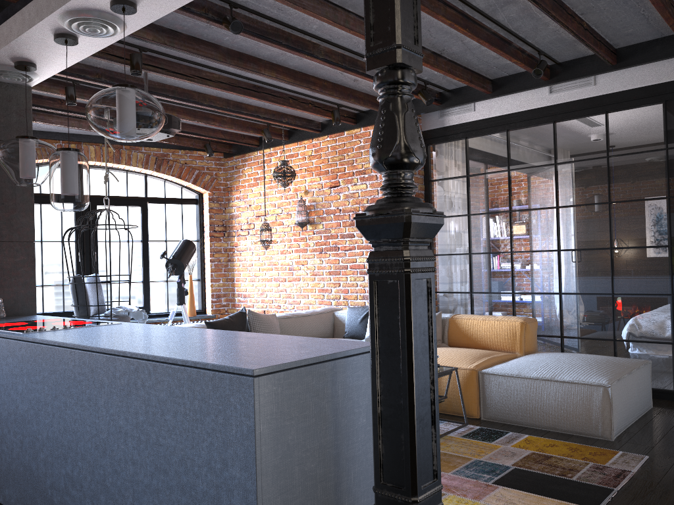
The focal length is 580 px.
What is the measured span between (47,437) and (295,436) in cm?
136

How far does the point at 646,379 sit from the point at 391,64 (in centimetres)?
351

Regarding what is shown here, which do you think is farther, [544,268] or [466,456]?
[544,268]

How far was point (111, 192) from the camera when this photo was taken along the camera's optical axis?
42456 millimetres

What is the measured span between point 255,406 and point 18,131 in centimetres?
329

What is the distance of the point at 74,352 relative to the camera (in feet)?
7.58

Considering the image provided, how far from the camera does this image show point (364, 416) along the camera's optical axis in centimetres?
197

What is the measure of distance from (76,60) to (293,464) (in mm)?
2967

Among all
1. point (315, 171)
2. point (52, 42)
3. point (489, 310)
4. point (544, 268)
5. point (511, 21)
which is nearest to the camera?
point (52, 42)

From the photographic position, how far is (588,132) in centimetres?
489

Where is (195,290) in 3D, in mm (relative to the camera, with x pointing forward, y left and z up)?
(44082, 10712, -2572)

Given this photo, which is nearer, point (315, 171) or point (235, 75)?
point (235, 75)

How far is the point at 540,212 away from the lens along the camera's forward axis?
16.9 feet

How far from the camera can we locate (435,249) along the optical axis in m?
5.86

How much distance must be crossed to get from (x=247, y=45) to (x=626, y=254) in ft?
11.1

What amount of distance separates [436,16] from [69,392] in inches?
113

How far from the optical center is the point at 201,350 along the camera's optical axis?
6.64 ft

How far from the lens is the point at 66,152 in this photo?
10.2 feet

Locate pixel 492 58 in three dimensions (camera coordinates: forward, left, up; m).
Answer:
(4.65, -1.24, 1.58)

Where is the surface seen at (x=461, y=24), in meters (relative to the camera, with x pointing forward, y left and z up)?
(3.72, -0.79, 1.48)

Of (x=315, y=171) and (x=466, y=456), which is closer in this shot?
(x=466, y=456)

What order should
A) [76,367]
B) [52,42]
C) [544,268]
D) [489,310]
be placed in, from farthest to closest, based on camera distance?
[489,310] > [544,268] > [52,42] > [76,367]

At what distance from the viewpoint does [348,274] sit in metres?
6.34
